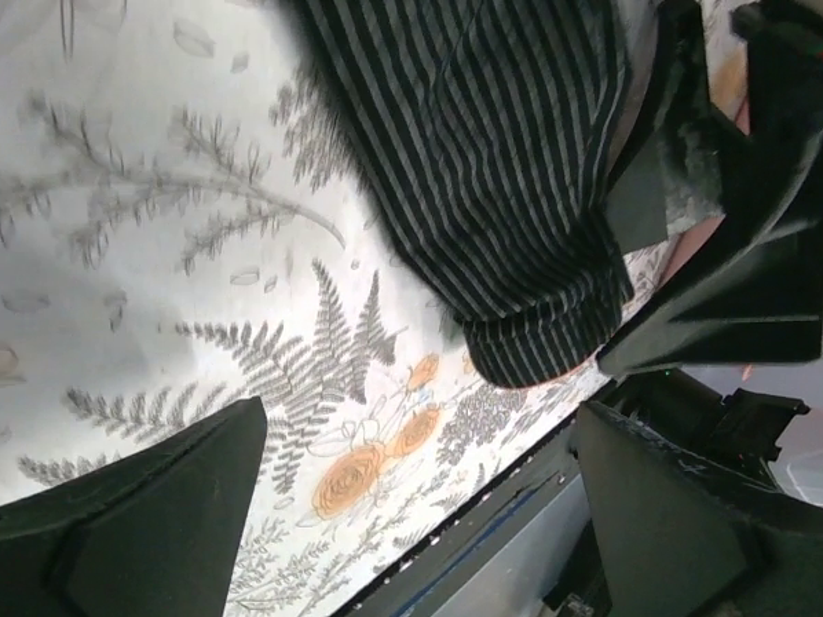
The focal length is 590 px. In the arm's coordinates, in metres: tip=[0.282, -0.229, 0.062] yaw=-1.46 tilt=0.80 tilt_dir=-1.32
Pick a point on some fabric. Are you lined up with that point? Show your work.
Fabric: pixel (476, 81)
Spot straight below the gripper: (289, 311)
Gap right in the image ≈ 0.065 m
Gap up in the image ≈ 0.053 m
Image right, in the arm's axes = (cos(yaw), sin(yaw)) = (cos(-1.46), sin(-1.46)) = (0.111, -0.994)
Image up, in the arm's axes = (-sin(yaw), cos(yaw)) = (0.994, 0.111)
Move = gap right * image right + gap up * image up = 0.065 * (0.111, -0.994) + 0.053 * (0.994, 0.111) = (0.060, -0.059) m
New position = tip + move = (0.282, -0.229) + (0.060, -0.059) = (0.342, -0.288) m
Distance to move = sqrt(0.060^2 + (-0.059)^2) = 0.084 m
Lined up (within 0.02 m)? 0.084 >= 0.02, so no
